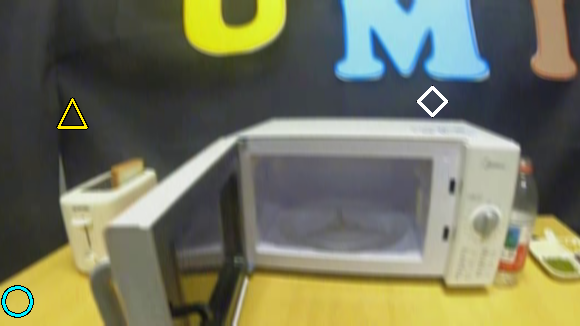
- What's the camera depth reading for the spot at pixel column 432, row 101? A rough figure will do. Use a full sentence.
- Relative to the camera, the spot at pixel column 432, row 101 sits at a depth of 76 cm.
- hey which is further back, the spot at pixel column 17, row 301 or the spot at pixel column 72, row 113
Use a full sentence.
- Of the spot at pixel column 17, row 301 and the spot at pixel column 72, row 113, the one farther from the camera is the spot at pixel column 72, row 113.
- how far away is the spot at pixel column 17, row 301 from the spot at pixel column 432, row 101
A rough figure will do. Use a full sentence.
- The straight-line distance between the spot at pixel column 432, row 101 and the spot at pixel column 17, row 301 is 92 cm.
